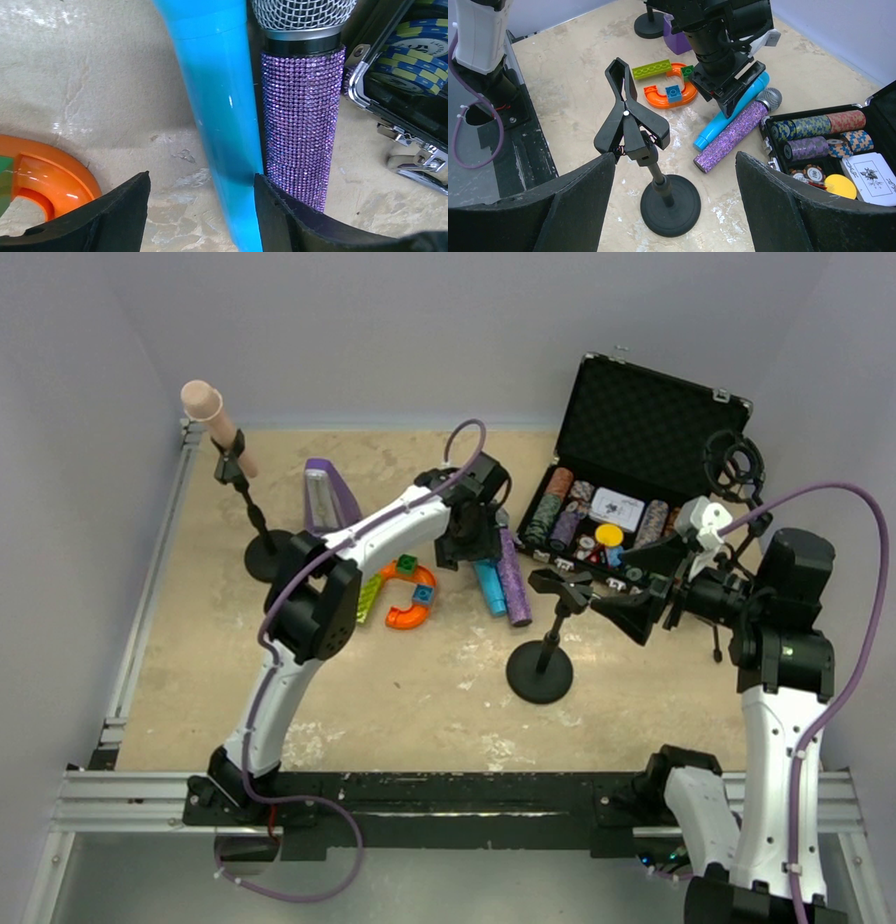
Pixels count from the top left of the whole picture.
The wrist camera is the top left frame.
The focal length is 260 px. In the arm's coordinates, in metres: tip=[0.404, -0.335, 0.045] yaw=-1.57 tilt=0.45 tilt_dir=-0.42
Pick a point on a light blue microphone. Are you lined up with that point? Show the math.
Light blue microphone: at (221, 108)
Spot straight below the gripper: (194, 151)
Offset right in the picture: about 0.009 m
Offset up in the picture: about 0.044 m
Picture right, in the arm's axes = (cos(yaw), sin(yaw)) = (cos(-1.57), sin(-1.57)) = (0.001, -1.000)
Picture up, in the arm's axes = (-sin(yaw), cos(yaw)) = (1.000, 0.001)
Move = offset right * picture right + offset up * picture up = 0.009 * (0.001, -1.000) + 0.044 * (1.000, 0.001) = (0.044, -0.009) m
Goal = tip + move = (0.404, -0.335) + (0.044, -0.009) = (0.448, -0.344) m
Distance to move = sqrt(0.044^2 + (-0.009)^2) = 0.045 m
Lined up (within 0.02 m)? 0.045 >= 0.02, so no
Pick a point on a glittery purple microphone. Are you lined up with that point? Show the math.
Glittery purple microphone: at (303, 126)
Spot straight below the gripper: (194, 151)
Offset right in the picture: about 0.052 m
Offset up in the picture: about 0.032 m
Picture right, in the arm's axes = (cos(yaw), sin(yaw)) = (cos(-1.57), sin(-1.57)) = (0.001, -1.000)
Picture up, in the arm's axes = (-sin(yaw), cos(yaw)) = (1.000, 0.001)
Move = offset right * picture right + offset up * picture up = 0.052 * (0.001, -1.000) + 0.032 * (1.000, 0.001) = (0.032, -0.052) m
Goal = tip + move = (0.404, -0.335) + (0.032, -0.052) = (0.436, -0.387) m
Distance to move = sqrt(0.032^2 + (-0.052)^2) = 0.061 m
Lined up (within 0.02 m)? 0.061 >= 0.02, so no
